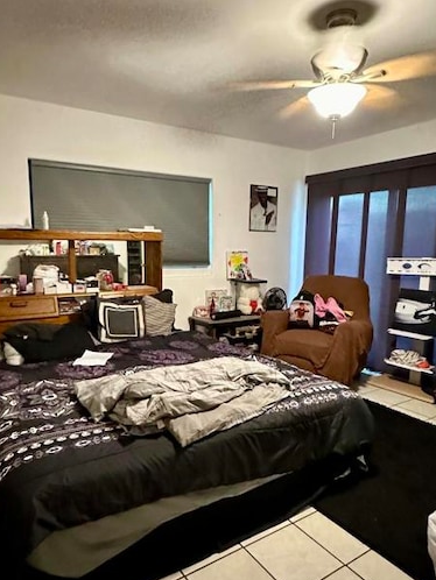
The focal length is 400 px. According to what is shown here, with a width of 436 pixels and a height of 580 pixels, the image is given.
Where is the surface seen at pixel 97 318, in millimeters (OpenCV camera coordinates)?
(-982, 240, 3140)

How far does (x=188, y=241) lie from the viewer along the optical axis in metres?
4.09

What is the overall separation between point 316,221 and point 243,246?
1004mm

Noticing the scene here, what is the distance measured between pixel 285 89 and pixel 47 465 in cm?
289

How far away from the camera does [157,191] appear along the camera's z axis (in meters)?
3.85

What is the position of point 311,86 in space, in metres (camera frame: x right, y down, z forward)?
(0.64, -1.41, 2.91)

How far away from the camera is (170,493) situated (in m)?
1.50

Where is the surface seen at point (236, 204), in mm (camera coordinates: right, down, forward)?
(180, -920, 4422)

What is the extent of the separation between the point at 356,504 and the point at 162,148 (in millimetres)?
3298

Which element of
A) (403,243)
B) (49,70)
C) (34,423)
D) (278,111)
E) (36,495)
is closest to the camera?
(36,495)

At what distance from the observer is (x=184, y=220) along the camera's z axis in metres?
4.05

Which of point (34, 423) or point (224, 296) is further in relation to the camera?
point (224, 296)

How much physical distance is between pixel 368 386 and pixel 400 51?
9.10 feet

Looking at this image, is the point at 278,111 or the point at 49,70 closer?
the point at 49,70

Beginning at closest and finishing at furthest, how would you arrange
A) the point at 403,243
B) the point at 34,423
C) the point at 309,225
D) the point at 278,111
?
the point at 34,423 → the point at 278,111 → the point at 403,243 → the point at 309,225

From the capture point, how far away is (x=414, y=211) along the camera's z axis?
4.01 m

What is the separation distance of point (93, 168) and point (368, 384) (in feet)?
10.8

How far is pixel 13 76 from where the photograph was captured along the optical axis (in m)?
2.71

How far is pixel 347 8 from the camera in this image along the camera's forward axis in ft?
6.68

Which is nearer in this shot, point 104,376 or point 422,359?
point 104,376

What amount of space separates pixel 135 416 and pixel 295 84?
245 centimetres

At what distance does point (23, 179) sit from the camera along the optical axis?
3.17m

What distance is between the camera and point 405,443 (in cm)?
273
